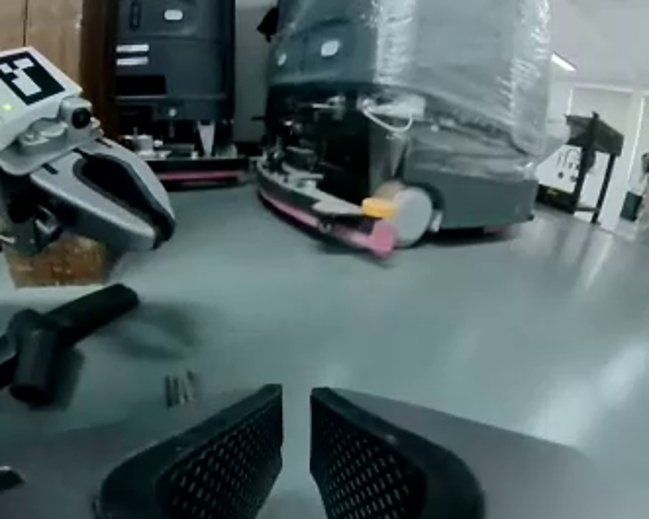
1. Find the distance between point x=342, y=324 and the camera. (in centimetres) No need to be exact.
39 cm.
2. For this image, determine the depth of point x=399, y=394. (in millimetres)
292 mm.
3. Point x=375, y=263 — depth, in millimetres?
570 mm.
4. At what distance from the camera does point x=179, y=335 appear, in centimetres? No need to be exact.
31 cm.
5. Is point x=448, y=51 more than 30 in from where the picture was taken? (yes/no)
No.
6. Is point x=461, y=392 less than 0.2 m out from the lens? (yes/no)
No.
